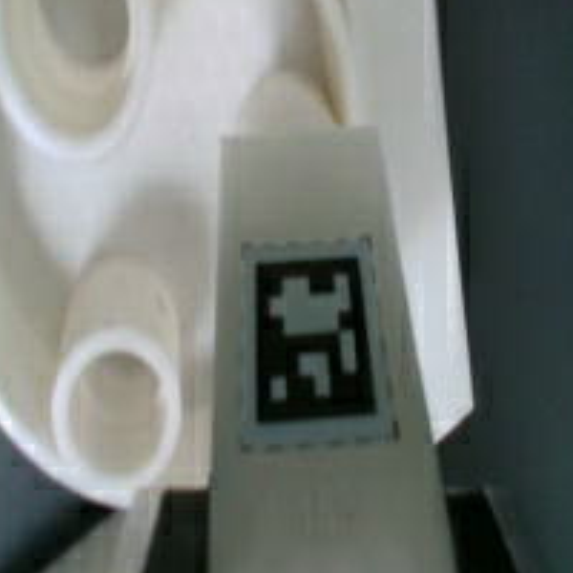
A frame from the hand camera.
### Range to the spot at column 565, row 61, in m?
0.152 m

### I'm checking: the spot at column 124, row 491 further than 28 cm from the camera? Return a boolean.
False

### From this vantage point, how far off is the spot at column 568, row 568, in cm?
24.8 cm

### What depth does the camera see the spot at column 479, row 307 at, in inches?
7.0 in

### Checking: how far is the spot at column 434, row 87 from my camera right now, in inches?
4.4 in

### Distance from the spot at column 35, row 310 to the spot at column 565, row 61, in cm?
17.4 cm

